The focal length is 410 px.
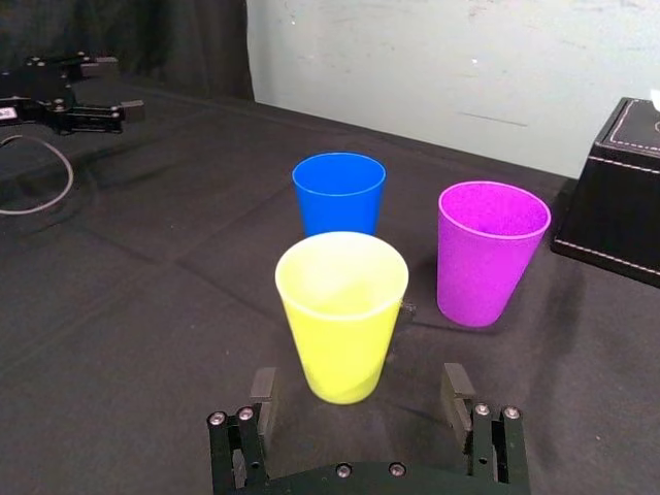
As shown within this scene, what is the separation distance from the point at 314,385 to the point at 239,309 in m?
0.09

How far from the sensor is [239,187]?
17.02 inches

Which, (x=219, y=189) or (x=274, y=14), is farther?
(x=274, y=14)

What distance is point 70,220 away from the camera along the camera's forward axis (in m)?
0.38

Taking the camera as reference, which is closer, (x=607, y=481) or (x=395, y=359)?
(x=607, y=481)

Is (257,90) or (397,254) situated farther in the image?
(257,90)

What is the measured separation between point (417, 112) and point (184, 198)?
0.53 m

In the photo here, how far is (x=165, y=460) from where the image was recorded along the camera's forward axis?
205 mm

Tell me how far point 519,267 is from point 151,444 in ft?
0.74

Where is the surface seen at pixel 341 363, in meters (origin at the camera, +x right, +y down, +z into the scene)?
(0.004, 0.053, 0.196)

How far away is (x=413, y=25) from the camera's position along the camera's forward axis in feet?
2.32

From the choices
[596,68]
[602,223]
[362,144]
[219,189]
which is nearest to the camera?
[602,223]

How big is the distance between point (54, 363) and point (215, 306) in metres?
0.10

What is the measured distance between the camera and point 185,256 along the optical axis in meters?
0.34

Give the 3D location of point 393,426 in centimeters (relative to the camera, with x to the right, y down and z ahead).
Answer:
(3.2, 9.3, 21.8)

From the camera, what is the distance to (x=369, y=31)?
2.496 feet

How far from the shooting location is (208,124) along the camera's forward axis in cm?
58.2

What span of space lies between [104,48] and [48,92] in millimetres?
520

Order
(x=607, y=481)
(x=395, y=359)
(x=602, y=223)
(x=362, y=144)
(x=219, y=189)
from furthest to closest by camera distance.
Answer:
(x=362, y=144) → (x=219, y=189) → (x=602, y=223) → (x=395, y=359) → (x=607, y=481)

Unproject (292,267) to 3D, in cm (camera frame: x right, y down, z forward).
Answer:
(-2.1, 0.7, 21.0)

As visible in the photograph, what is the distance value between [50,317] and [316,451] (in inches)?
8.40

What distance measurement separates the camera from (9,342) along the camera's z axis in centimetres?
26.6

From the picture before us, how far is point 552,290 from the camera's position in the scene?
0.30m
